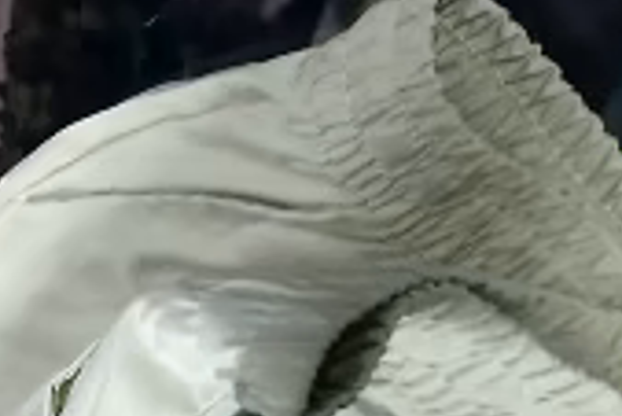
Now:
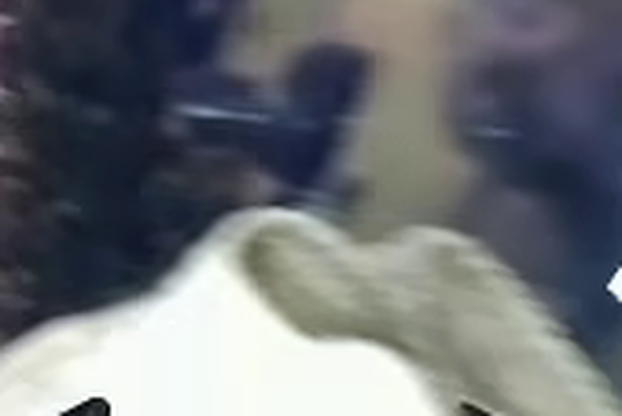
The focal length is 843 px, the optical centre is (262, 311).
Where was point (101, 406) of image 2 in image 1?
on the gripper
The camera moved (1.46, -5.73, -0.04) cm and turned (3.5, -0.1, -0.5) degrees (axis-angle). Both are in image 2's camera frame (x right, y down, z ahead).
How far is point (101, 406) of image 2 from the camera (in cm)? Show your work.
Same point in image 1: it moves with the camera, so can't triangulate
Depth by eye ~ 16.1 cm
